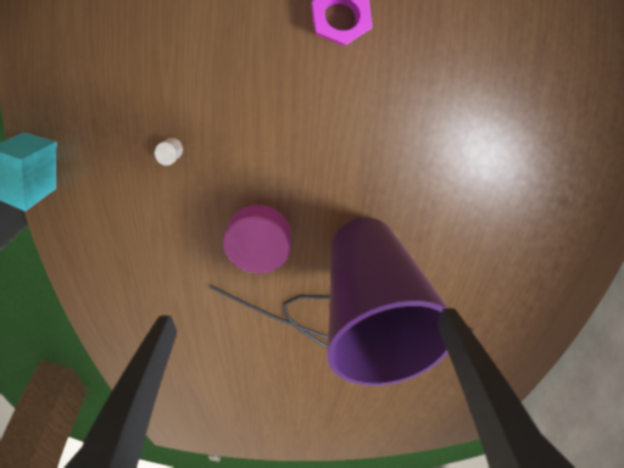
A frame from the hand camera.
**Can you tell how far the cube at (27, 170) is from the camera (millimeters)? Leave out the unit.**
158

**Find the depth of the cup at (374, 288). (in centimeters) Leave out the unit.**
15.2

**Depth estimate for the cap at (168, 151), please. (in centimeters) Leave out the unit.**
18.7

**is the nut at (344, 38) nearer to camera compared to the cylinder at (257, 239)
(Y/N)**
Y

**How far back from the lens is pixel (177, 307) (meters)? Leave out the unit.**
0.275

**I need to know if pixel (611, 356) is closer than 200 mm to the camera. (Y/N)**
N

